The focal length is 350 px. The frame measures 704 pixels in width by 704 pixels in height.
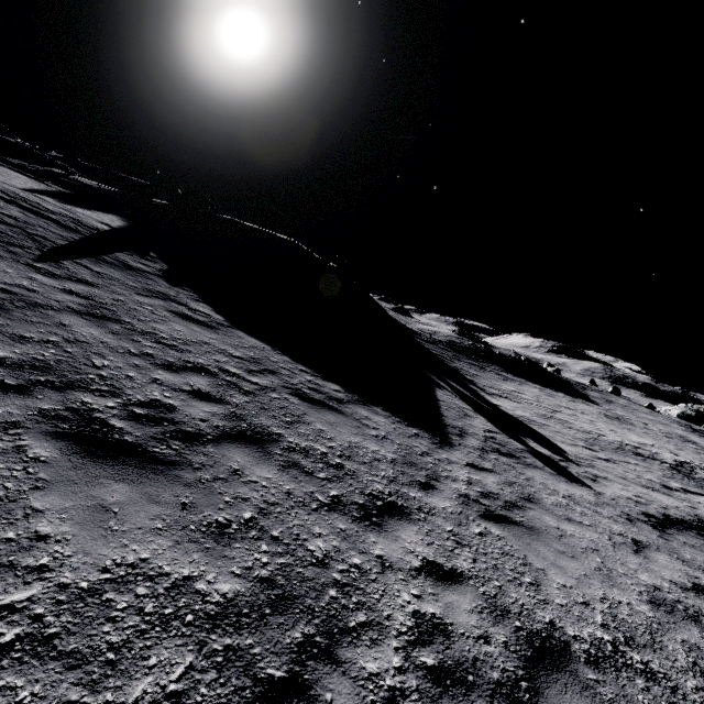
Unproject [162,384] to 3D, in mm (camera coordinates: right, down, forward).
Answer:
(-2914, 498, 5406)

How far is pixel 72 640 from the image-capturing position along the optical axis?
2.12 m

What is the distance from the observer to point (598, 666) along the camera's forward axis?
3605 millimetres

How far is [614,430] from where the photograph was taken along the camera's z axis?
75.3ft

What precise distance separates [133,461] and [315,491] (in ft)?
6.91

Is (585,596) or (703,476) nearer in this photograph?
(585,596)

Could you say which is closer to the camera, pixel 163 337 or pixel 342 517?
pixel 342 517

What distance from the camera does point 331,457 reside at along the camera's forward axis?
18.2 feet

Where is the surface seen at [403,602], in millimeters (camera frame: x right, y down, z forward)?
(500, 2444, 3438)

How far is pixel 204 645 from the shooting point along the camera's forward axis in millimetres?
2389

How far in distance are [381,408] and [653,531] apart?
6769mm

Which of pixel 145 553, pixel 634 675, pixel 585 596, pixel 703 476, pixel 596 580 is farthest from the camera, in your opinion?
pixel 703 476

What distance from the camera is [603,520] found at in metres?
7.54

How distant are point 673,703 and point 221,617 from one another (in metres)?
4.53

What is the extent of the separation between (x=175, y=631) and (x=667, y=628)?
20.1 ft

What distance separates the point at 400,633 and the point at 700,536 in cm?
1053

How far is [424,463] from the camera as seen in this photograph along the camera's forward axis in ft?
22.6

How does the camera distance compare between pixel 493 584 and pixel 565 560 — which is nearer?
pixel 493 584

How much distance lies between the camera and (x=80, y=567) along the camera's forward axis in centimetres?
252

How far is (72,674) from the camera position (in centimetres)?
198

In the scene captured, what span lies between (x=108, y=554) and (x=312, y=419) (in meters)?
4.07

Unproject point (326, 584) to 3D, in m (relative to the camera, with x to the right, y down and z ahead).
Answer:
(-0.24, 2.16, 3.27)

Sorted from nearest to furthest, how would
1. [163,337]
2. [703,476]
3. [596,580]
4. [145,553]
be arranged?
1. [145,553]
2. [596,580]
3. [163,337]
4. [703,476]
